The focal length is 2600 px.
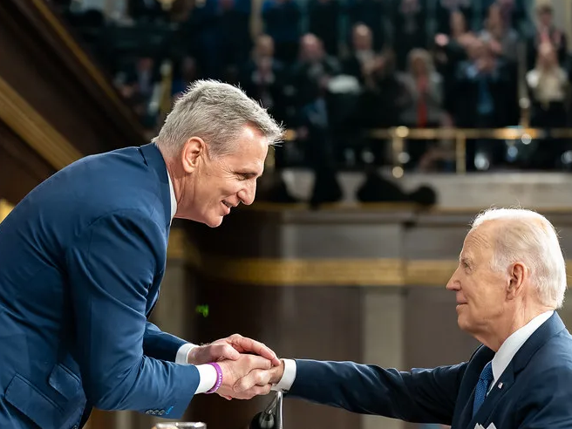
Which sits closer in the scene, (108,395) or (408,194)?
(108,395)

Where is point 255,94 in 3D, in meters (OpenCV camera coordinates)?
(-0.31, -1.20, 25.98)

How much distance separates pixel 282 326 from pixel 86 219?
20.5m

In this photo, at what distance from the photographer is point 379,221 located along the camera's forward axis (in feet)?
84.9

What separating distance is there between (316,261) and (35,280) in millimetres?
20320

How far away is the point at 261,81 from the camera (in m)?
26.4

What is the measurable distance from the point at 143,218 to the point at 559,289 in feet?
3.95

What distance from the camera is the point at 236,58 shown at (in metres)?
27.4

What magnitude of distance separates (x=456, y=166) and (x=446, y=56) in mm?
1301

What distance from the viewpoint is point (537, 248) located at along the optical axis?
629cm

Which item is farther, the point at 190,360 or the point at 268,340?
the point at 268,340

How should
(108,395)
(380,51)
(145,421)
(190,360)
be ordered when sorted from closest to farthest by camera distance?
(108,395), (190,360), (145,421), (380,51)

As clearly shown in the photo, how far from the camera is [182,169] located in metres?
6.28

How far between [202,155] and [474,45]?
69.2ft

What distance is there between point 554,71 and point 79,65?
902 centimetres

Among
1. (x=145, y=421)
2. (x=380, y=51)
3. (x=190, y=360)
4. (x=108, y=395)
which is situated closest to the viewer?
(x=108, y=395)

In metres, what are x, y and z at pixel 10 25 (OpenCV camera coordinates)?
(-1.85, -1.27, 17.49)

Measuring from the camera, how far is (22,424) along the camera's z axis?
5784 millimetres

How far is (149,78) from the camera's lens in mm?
26504

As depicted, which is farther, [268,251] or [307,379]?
[268,251]

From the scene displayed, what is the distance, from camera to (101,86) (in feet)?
70.6

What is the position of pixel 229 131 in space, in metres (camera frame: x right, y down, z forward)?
(-0.13, -0.20, 6.24)

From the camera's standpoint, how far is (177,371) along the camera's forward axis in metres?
5.78
